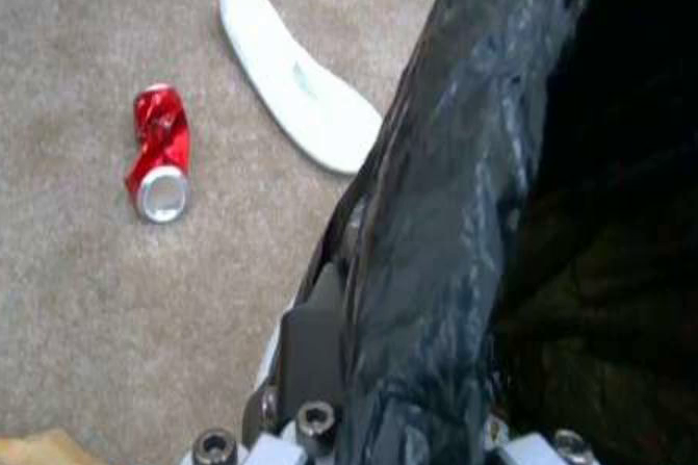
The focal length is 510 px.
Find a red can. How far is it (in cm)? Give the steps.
Location: (159, 156)
Opposite edges: (138, 152), (190, 155)
Size in pixels = √((190 - 138)² + (155 - 152)²) = 52 px
Real size ≈ 5.5 cm
Depth = focal length × real size / size in pixels = 510 × 5.5 / 52 = 53.9 cm
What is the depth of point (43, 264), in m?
0.50
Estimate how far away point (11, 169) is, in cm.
53.2
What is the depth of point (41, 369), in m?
0.46
